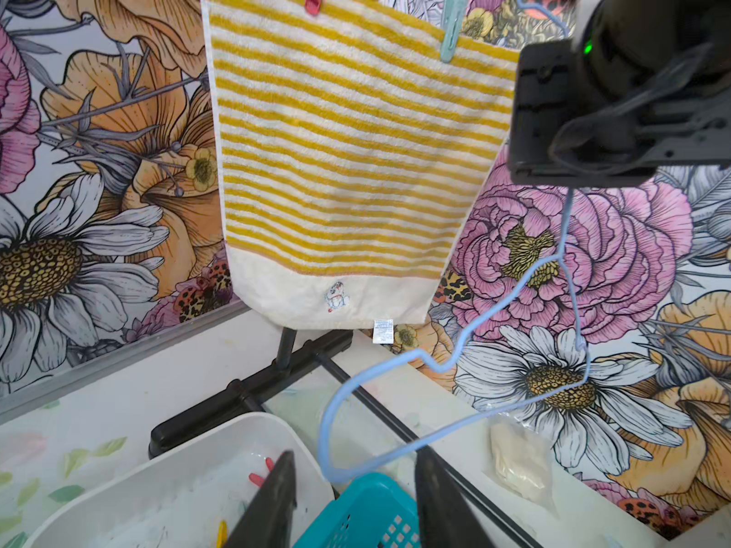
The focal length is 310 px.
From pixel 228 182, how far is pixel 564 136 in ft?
0.875

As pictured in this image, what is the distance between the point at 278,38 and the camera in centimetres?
23.2

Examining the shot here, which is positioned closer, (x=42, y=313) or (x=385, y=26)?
(x=385, y=26)

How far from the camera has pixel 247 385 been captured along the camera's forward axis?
0.439 meters

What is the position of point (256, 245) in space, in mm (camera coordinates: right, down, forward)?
(-117, -27, 328)

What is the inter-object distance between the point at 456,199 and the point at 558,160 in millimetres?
177

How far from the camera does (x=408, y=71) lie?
25.8cm

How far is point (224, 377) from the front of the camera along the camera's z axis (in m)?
0.479

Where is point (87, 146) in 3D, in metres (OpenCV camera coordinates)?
(-0.326, -0.139, 0.354)

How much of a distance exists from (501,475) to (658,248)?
386 millimetres

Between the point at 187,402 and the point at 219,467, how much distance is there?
4.46 inches

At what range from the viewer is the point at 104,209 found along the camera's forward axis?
394mm

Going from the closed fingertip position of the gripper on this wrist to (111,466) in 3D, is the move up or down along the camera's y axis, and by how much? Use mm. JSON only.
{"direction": "down", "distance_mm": 151}

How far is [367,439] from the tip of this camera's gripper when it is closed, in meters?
0.426

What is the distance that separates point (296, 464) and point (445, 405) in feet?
1.102

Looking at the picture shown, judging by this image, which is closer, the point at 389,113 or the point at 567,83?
the point at 567,83

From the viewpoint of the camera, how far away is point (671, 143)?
0.143 meters

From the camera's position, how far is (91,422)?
14.26 inches

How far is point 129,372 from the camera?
0.433 metres

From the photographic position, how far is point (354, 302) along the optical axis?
370mm

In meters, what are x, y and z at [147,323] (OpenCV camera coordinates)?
(-0.379, 0.081, 0.517)

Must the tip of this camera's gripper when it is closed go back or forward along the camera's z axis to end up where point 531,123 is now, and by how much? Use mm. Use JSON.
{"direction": "forward", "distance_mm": 85}

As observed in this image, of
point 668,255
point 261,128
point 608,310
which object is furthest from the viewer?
point 608,310

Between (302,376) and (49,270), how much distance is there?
0.368 meters

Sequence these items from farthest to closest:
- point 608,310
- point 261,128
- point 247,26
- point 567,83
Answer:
point 608,310, point 261,128, point 247,26, point 567,83

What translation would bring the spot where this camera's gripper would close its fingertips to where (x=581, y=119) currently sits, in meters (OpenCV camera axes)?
(0.103, -0.121, 0.056)

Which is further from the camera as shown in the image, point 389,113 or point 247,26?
point 389,113
